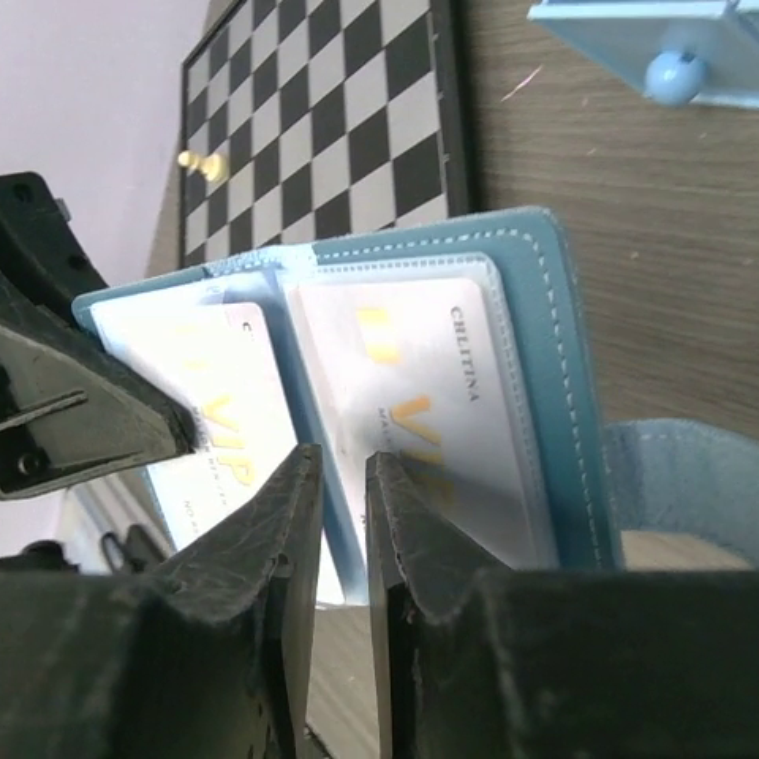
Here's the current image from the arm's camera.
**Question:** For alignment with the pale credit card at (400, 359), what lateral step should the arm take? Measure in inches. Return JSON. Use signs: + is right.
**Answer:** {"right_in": 0.5}

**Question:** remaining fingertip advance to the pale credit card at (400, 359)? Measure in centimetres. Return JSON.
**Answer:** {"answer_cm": 0.8}

